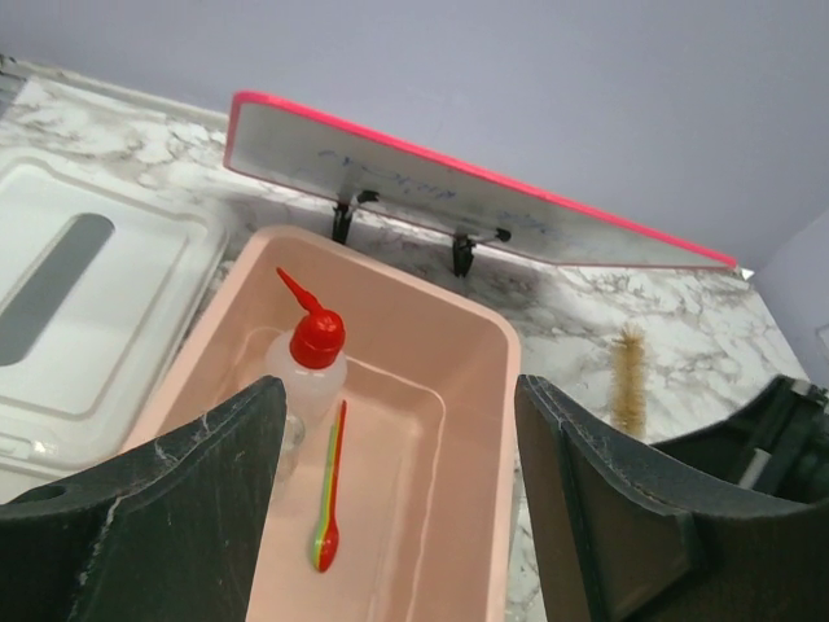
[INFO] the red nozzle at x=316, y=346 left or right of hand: left
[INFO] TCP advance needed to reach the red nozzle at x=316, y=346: 13.9 cm
